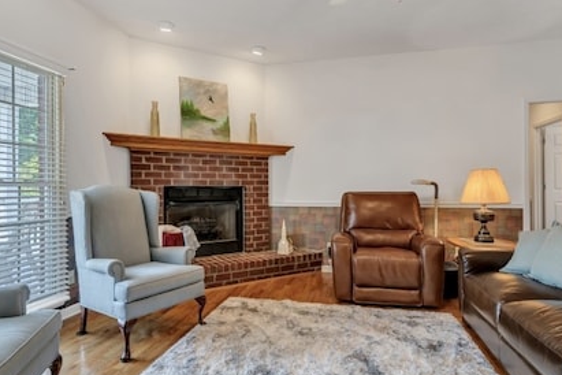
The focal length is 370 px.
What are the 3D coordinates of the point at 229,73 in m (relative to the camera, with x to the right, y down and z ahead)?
(-0.62, -1.34, 4.23)

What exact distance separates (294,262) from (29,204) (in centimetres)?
262

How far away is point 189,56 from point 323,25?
154cm

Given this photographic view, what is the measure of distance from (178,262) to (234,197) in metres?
1.65

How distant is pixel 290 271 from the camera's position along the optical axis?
4127 mm

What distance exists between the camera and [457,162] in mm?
4040

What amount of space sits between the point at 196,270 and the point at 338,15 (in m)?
2.43

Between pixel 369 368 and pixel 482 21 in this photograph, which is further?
pixel 482 21

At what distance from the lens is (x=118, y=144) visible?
345 cm

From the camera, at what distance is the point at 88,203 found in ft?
8.00

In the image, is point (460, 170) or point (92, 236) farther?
point (460, 170)

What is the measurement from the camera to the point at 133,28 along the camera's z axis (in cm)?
345

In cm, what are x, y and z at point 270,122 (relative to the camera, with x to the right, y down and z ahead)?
(-15, -80, 450)

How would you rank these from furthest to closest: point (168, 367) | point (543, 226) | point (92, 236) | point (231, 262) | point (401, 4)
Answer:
point (543, 226) → point (231, 262) → point (401, 4) → point (92, 236) → point (168, 367)

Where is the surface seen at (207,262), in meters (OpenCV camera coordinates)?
(-0.79, 0.78, 3.84)

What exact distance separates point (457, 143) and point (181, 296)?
3.27m

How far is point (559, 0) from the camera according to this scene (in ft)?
9.60

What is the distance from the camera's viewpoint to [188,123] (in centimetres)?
396

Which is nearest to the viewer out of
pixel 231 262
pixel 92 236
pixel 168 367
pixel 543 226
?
pixel 168 367

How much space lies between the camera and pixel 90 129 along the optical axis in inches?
125

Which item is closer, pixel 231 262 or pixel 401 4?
pixel 401 4

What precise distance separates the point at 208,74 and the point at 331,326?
2950 mm

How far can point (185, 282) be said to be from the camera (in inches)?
99.3
